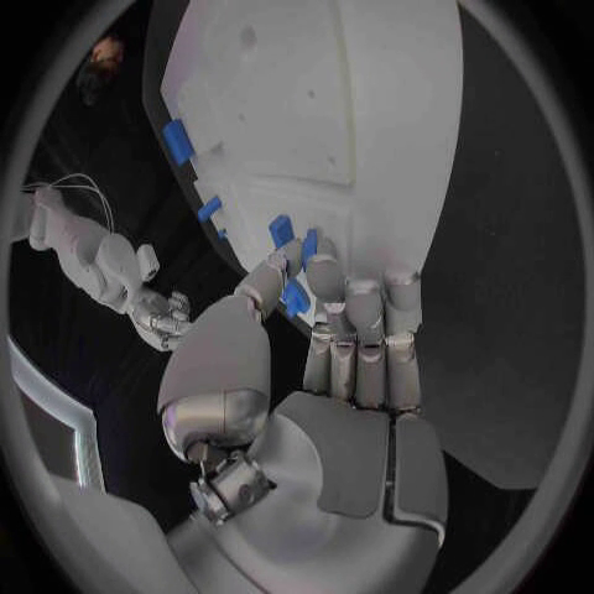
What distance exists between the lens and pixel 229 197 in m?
0.20

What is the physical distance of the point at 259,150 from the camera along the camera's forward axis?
0.12 metres

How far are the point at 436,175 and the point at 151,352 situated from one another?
4.623ft

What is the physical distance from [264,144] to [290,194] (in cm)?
4.1

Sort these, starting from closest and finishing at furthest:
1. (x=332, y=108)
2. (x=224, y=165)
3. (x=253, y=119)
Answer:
1. (x=332, y=108)
2. (x=253, y=119)
3. (x=224, y=165)

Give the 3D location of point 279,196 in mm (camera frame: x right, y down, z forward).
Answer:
(-19, -74, 145)

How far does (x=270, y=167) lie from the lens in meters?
0.12

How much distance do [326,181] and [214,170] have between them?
6.52 inches

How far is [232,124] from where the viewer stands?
115 mm

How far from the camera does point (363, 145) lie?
0.08 metres

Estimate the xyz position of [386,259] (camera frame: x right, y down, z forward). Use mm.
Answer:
(64, -22, 115)

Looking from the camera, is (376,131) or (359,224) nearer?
(376,131)

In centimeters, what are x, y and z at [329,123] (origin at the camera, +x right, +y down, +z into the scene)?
(1.6, -7.5, 7.2)

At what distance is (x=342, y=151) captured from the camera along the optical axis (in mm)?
80

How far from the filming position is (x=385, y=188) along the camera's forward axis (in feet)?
0.28

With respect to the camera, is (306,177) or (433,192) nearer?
(433,192)

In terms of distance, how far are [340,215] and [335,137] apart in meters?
0.05

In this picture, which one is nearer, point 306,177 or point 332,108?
point 332,108

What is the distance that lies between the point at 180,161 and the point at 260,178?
151 mm

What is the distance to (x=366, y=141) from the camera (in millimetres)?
73

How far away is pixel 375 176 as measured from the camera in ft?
0.27

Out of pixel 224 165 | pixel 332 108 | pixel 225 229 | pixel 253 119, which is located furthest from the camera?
pixel 225 229

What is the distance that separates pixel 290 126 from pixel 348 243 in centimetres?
8.0
